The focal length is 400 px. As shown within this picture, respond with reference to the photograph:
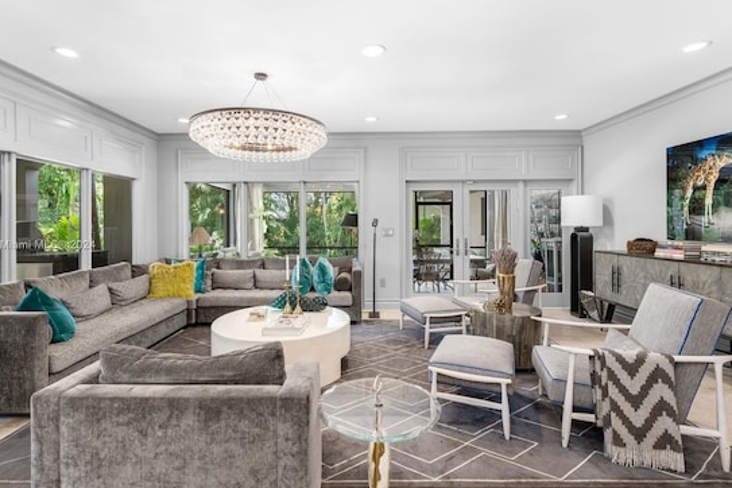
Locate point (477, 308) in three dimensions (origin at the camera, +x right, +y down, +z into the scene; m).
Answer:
(0.98, 0.57, 3.60)

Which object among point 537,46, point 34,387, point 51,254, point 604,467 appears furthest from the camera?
point 51,254

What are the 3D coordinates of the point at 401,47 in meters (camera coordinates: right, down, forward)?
(0.27, -1.52, 3.16)

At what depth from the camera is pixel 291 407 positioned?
1379 mm

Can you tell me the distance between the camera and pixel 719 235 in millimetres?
3873

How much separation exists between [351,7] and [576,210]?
13.8 feet

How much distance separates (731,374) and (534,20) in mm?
3365

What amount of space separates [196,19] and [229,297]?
3.09 meters

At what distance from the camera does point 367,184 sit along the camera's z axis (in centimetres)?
607

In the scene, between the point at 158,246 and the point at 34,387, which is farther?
the point at 158,246

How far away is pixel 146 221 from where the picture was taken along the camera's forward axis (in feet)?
18.8

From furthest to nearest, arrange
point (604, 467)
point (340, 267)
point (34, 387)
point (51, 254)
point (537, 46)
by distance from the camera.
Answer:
1. point (340, 267)
2. point (51, 254)
3. point (537, 46)
4. point (34, 387)
5. point (604, 467)

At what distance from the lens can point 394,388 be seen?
1882 millimetres

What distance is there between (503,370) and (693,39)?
9.56 ft

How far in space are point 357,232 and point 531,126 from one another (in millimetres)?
2876

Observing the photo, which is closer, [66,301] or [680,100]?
[66,301]

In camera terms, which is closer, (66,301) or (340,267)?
(66,301)

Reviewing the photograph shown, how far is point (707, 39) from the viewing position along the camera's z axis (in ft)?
10.3

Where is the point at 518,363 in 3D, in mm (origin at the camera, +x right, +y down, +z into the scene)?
(1270, 997, 3412)

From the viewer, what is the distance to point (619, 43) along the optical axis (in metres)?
3.18

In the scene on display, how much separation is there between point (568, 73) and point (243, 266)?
4.44 m

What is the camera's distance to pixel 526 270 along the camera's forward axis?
4.39m

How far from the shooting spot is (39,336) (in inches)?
101
